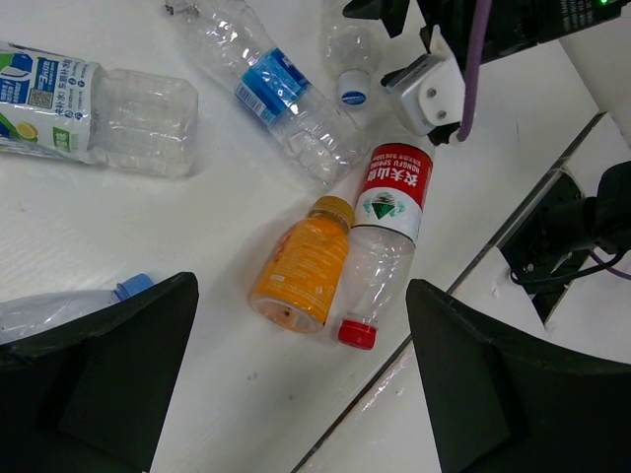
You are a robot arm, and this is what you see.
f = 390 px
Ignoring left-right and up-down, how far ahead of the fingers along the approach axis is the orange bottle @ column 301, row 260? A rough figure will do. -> ~4 inches
